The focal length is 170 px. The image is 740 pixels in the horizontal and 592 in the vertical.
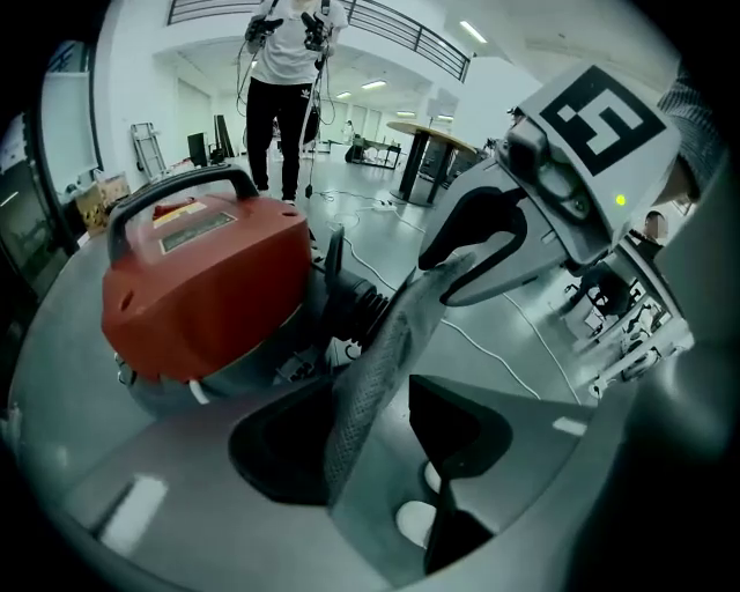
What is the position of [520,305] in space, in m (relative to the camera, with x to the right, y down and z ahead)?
(0.935, 0.078, 0.883)

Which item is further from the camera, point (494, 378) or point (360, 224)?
point (360, 224)

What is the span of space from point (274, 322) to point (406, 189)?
2108mm

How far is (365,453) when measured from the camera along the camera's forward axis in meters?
0.334

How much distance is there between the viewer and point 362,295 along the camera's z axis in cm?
13.7

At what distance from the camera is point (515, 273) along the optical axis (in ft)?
0.319

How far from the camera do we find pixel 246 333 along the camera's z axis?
0.327ft

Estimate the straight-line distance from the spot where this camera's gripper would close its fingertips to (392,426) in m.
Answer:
0.409

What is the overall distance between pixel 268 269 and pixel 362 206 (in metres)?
1.475

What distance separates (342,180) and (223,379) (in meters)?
2.381

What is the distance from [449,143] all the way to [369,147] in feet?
9.194

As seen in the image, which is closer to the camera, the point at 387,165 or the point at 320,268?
the point at 320,268

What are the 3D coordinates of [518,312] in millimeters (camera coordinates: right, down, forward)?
(856, 112, 826)

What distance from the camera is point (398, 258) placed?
3.017 ft

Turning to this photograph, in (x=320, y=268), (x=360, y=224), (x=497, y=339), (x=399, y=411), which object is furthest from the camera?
(x=360, y=224)

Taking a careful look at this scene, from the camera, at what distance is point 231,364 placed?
9.7 cm

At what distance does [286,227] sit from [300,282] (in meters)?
0.043

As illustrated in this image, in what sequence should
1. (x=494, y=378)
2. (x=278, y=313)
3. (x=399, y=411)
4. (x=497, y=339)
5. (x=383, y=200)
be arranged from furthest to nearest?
1. (x=383, y=200)
2. (x=497, y=339)
3. (x=494, y=378)
4. (x=399, y=411)
5. (x=278, y=313)

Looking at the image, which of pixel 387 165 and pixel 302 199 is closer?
pixel 302 199

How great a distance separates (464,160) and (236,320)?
4.476m

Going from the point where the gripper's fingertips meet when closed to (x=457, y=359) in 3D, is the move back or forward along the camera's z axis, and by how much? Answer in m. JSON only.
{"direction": "forward", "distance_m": 0.457}

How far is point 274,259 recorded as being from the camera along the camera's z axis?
102 mm

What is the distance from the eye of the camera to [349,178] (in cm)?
211.3

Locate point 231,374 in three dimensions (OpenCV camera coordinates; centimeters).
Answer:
(-9.9, 5.8, 10.0)

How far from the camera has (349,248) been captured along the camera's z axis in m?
0.899

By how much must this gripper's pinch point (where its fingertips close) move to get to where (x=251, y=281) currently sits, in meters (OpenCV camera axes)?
(-0.079, -0.060, -0.017)

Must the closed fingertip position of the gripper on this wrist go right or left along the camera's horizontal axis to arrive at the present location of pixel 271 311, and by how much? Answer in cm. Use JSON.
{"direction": "left", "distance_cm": 7.6}
